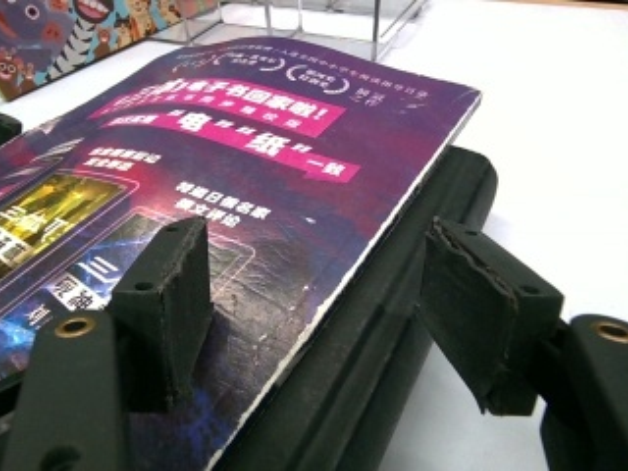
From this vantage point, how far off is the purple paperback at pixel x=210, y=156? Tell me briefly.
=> 15.6 cm from the camera.
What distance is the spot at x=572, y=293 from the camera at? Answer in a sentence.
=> I'd estimate 16.5 cm.
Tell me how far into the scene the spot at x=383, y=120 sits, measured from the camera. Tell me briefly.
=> Roughly 17.0 cm from the viewpoint.
